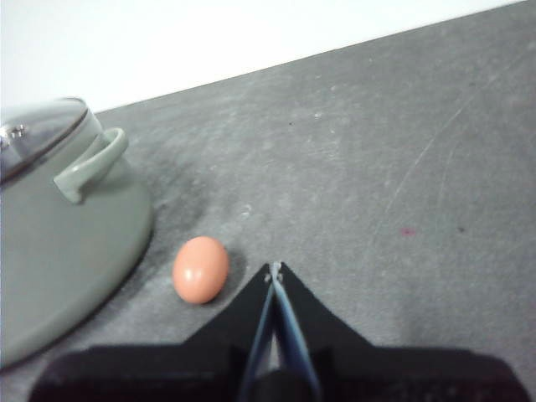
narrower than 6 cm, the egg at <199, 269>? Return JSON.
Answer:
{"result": true}
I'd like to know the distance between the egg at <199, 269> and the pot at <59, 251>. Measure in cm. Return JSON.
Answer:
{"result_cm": 10.3}
